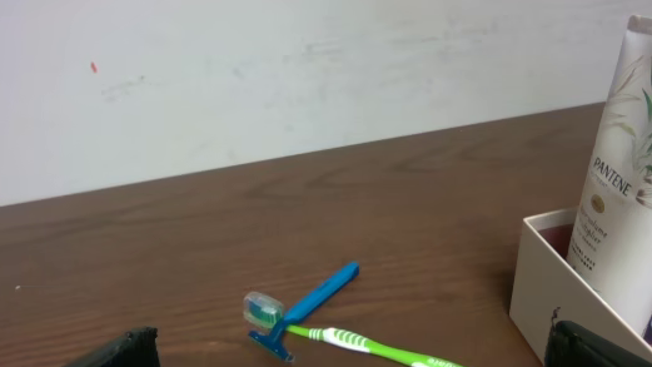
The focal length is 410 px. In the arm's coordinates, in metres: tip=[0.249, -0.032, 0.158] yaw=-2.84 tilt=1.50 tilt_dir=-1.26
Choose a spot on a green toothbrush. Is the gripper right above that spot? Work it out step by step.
Green toothbrush: pixel (262, 307)
Going straight down, the gripper lands: below the picture
Gap right in the picture ~ -0.078 m
Gap up in the picture ~ 0.169 m
Picture right, in the arm's axes = (cos(yaw), sin(yaw)) = (cos(-2.84), sin(-2.84)) = (-0.955, -0.297)
Picture up, in the arm's axes = (-sin(yaw), cos(yaw)) = (0.297, -0.955)
Move = gap right * picture right + gap up * picture up = -0.078 * (-0.955, -0.297) + 0.169 * (0.297, -0.955) = (0.125, -0.138) m
Target = tip + move = (0.249, -0.032) + (0.125, -0.138) = (0.374, -0.170) m
Distance to move = sqrt(0.125**2 + (-0.138)**2) = 0.186 m
Lined up (within 0.02 m)? 0.186 >= 0.02, so no
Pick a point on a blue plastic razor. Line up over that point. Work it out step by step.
Blue plastic razor: pixel (346, 274)
Going straight down, the gripper lands: below the picture
Gap right in the picture ~ -0.013 m
Gap up in the picture ~ 0.215 m
Picture right, in the arm's axes = (cos(yaw), sin(yaw)) = (cos(-2.84), sin(-2.84)) = (-0.955, -0.297)
Picture up, in the arm's axes = (-sin(yaw), cos(yaw)) = (0.297, -0.955)
Move = gap right * picture right + gap up * picture up = -0.013 * (-0.955, -0.297) + 0.215 * (0.297, -0.955) = (0.076, -0.201) m
Target = tip + move = (0.249, -0.032) + (0.076, -0.201) = (0.325, -0.233) m
Distance to move = sqrt(0.076**2 + (-0.201)**2) = 0.215 m
Lined up before the move (within 0.02 m)? 0.215 >= 0.02, so no
